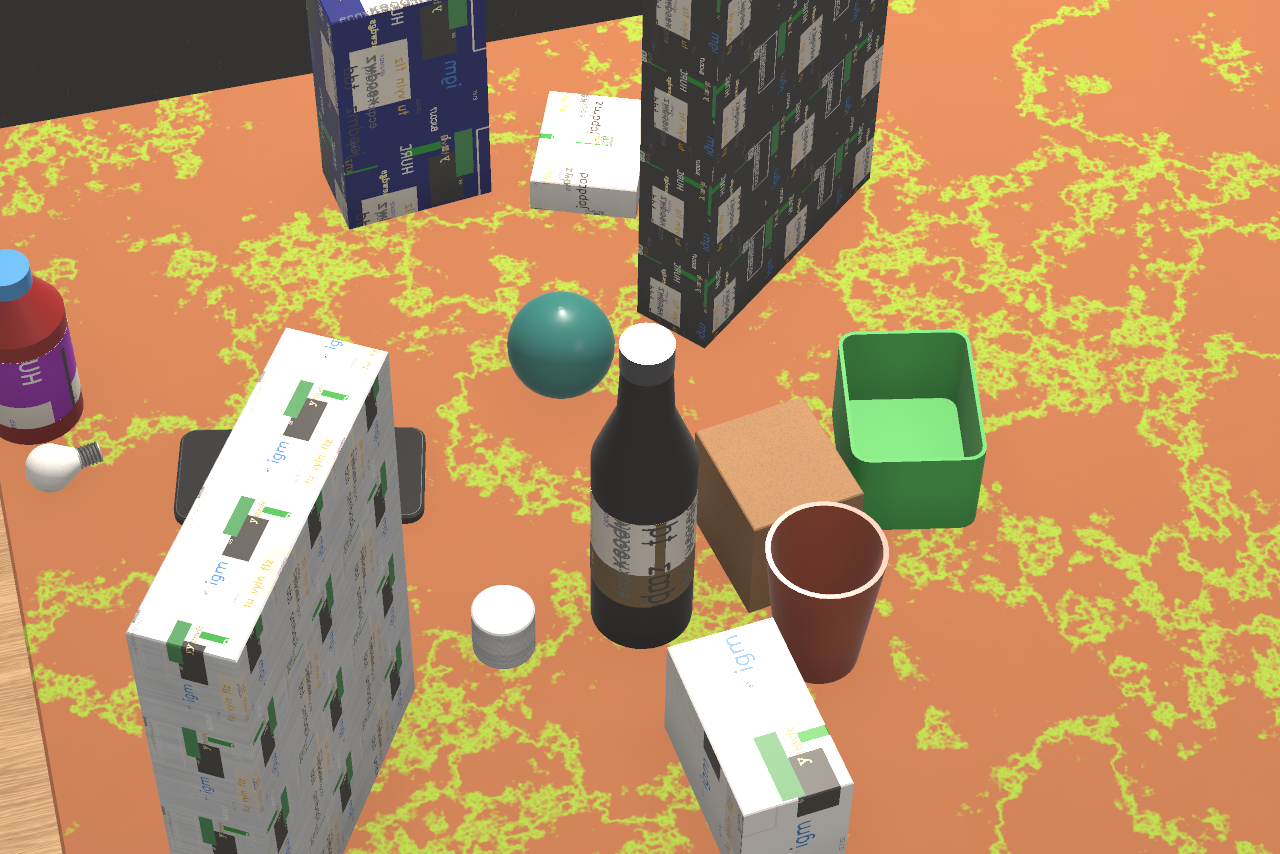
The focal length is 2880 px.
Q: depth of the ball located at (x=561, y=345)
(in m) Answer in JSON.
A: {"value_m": 1.75}
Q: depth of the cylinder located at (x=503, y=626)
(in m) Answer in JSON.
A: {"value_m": 1.64}
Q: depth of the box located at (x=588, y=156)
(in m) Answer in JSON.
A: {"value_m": 1.90}
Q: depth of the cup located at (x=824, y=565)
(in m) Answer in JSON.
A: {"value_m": 1.66}
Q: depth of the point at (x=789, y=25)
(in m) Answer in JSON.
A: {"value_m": 1.70}
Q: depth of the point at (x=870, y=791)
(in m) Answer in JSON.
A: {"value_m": 1.61}
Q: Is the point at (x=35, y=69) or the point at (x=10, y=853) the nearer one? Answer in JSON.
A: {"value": "point at (x=35, y=69)"}
